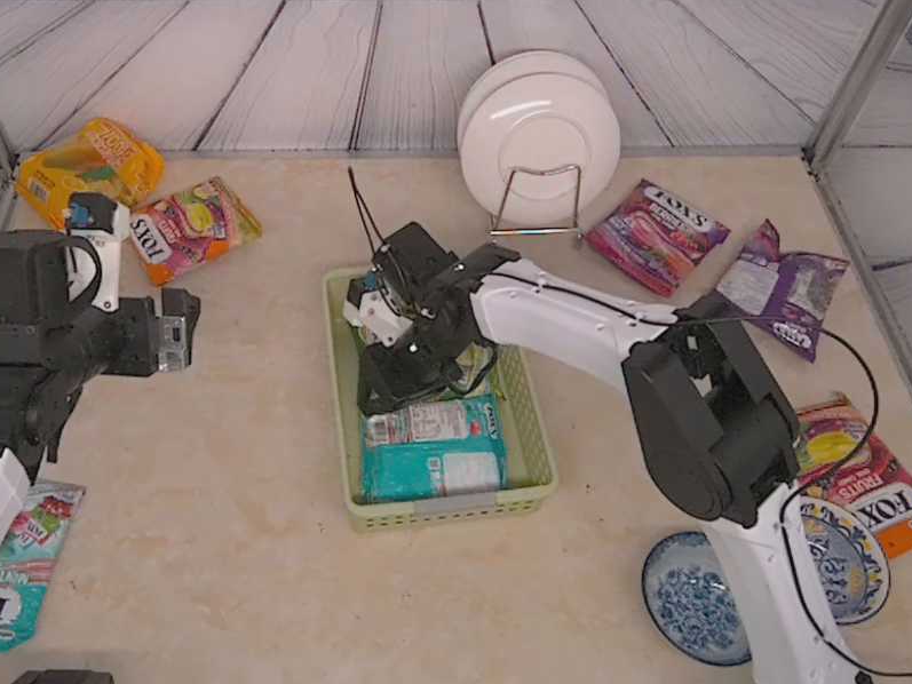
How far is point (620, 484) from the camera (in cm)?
91.5
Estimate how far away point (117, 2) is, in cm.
108.2
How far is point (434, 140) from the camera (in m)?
1.256
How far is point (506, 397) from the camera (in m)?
0.977
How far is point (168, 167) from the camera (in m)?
1.220
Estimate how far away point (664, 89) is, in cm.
119.0
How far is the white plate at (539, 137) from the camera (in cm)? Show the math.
Edge pixels: (458, 137), (620, 137)
Actual size ≈ 19.9 cm
Size in the image = 620 − 458 = 162 px
Focal length ≈ 860 px
Depth = focal length × actual size / size in the image = 860 × 19.9 / 162 = 105.6 cm
